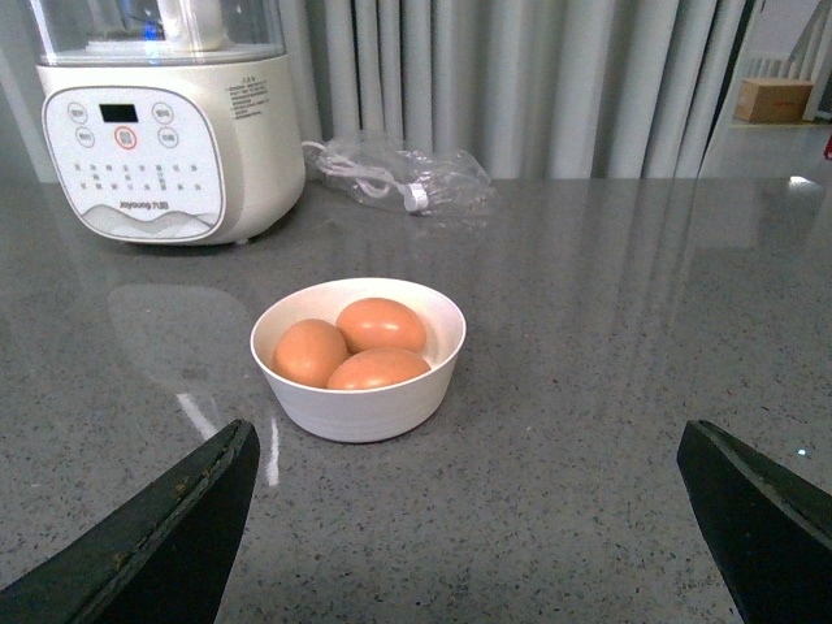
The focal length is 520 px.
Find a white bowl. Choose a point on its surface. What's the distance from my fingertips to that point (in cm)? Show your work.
Where the fingertips would meet: at (457, 434), depth ≈ 10.0 cm
White bowl: at (373, 415), depth ≈ 25.0 cm
Forward = object depth - fingertip depth = 25.0 - 10.0 = 15.0 cm
Right of the fingertips ≈ -2.9 cm
Down from the fingertips ≈ 2.4 cm
Distance = √(forward² + right² + down²) = √(15.0² + (-2.9)² + 2.4²) = 15.5 cm
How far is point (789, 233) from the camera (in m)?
0.53
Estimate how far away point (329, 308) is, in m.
0.33
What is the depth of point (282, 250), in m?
0.51
